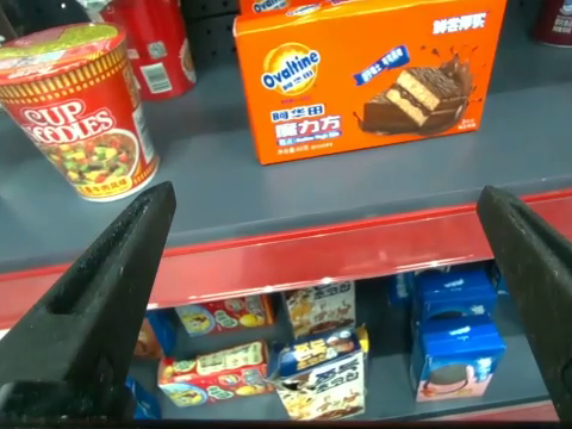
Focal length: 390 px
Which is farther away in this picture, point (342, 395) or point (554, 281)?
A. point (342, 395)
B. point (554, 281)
A. point (342, 395)
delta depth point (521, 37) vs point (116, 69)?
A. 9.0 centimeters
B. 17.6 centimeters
B. 17.6 centimeters
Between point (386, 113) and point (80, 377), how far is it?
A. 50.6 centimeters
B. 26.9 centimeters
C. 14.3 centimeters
B. 26.9 centimeters
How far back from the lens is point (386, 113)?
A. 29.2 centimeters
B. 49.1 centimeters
A. 29.2 centimeters
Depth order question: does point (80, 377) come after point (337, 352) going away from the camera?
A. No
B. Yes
A. No
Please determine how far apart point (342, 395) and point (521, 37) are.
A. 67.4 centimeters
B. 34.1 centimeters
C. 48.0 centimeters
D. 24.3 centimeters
C. 48.0 centimeters
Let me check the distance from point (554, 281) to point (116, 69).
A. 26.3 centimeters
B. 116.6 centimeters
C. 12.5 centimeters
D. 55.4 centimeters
A. 26.3 centimeters
